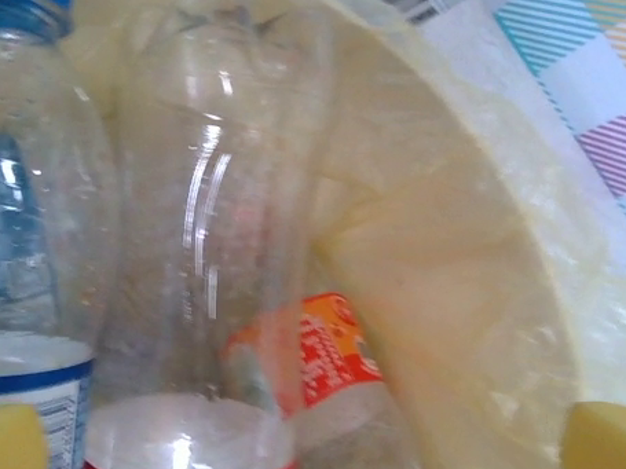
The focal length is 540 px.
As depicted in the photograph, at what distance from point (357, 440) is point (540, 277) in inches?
3.18

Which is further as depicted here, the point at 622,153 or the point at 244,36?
the point at 622,153

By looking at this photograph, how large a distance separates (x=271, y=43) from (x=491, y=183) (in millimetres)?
77

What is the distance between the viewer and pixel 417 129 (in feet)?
0.517

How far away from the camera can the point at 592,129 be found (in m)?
0.624

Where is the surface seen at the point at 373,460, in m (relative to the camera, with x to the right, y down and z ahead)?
(0.020, 0.074, 0.179)

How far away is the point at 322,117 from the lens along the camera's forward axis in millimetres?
175

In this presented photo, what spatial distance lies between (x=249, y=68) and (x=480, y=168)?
0.077 metres

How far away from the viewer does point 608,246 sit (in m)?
0.608

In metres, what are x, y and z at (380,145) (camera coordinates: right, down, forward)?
(0.021, -0.028, 0.169)

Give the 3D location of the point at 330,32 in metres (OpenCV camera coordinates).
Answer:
(0.005, -0.057, 0.152)

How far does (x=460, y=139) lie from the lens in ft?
0.499

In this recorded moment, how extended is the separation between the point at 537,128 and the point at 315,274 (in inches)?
18.53

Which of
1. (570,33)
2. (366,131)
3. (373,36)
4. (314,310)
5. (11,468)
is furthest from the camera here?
(570,33)

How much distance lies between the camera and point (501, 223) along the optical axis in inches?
6.15

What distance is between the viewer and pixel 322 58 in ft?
0.521

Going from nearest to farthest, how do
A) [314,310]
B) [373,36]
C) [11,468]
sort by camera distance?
[11,468] → [373,36] → [314,310]

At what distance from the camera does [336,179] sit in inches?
7.54

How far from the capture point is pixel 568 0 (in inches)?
22.24

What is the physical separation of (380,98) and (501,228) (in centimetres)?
5.2

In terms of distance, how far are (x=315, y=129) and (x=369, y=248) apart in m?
0.049

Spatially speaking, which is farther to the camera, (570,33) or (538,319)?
(570,33)

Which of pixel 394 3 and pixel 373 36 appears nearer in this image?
pixel 373 36
